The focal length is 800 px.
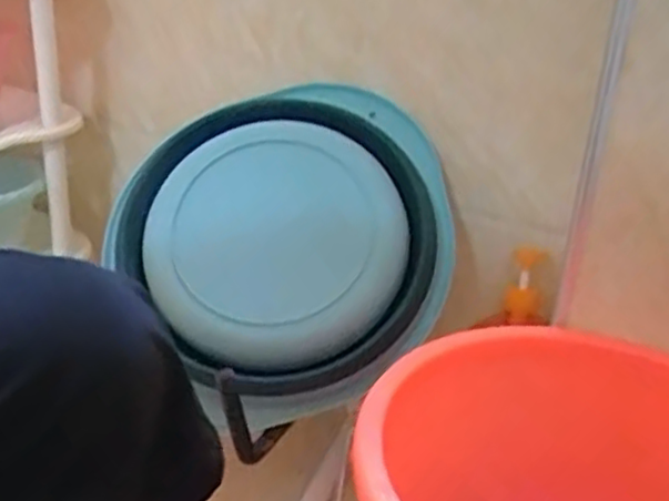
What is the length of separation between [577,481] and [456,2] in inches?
19.31

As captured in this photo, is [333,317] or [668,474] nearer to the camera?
[668,474]

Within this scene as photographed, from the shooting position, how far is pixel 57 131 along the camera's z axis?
41.99 inches

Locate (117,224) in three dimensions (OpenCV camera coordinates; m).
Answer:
(-0.238, -0.029, 0.883)

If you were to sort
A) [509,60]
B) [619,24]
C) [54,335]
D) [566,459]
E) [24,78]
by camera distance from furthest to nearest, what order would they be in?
[24,78] → [509,60] → [566,459] → [619,24] → [54,335]

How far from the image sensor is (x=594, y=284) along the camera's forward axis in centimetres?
66.7

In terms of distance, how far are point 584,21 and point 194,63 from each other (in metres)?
0.537

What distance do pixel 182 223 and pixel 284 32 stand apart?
10.70 inches

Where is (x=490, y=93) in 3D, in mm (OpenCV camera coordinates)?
(166, -167, 843)

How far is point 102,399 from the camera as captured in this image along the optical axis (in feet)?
1.331

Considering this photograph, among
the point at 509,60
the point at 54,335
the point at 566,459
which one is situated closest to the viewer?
the point at 54,335

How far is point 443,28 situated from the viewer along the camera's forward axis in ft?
2.791

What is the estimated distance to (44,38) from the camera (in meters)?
1.006

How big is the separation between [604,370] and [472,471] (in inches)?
6.62

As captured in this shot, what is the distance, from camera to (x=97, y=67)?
1.130 metres

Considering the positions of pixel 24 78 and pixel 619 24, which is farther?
pixel 24 78

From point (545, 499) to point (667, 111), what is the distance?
344 mm

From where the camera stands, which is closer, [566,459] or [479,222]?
[566,459]

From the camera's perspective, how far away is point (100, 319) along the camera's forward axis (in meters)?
0.404

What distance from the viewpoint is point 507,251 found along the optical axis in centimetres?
85.9

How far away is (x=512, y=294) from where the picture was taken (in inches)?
33.34

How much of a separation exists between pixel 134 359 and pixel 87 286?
4.4 cm

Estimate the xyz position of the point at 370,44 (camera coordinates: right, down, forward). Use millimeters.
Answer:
(41, -235, 911)
